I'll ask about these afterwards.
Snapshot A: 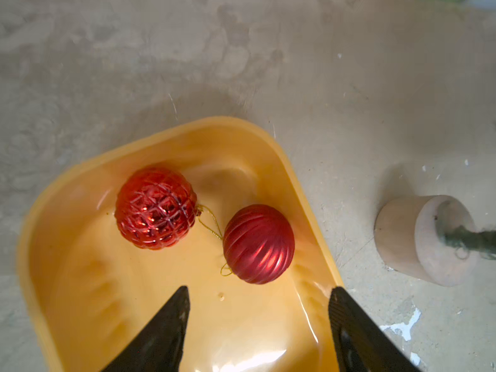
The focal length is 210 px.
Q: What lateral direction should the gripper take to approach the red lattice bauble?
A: left
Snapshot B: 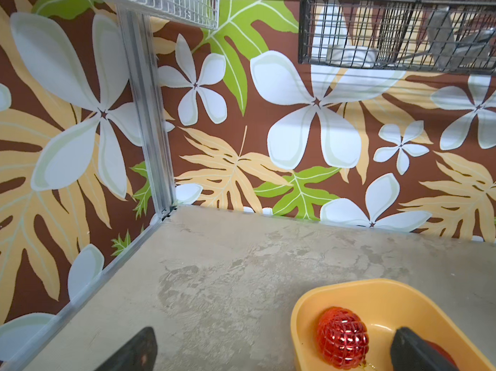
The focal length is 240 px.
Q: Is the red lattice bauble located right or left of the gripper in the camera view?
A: right
